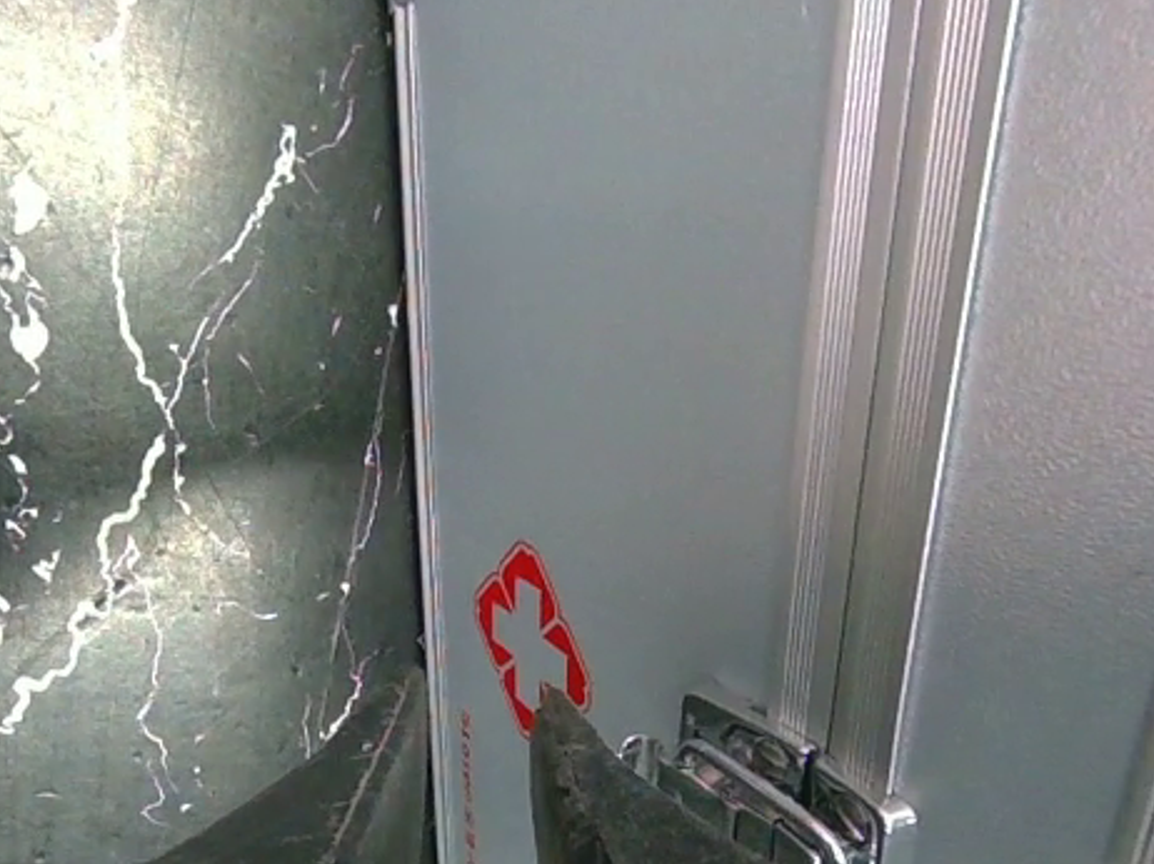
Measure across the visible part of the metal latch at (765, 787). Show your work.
True size ≈ 3.2 cm
Edges: (680, 734), (881, 860)
Apparent size = √((881 - 680)² + (860 - 734)²) = 237 px
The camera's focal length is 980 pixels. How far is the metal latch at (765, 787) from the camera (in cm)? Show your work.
Depth = focal length · true size / apparent size = 980 · 3.2 / 237 = 13.2 cm
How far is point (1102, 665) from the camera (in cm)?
9.1
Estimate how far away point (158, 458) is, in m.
0.18
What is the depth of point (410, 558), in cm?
22.0
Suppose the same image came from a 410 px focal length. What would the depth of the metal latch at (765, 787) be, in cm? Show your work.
Depth = focal length · true size / apparent size = 410 · 3.2 / 237 = 5.5 cm
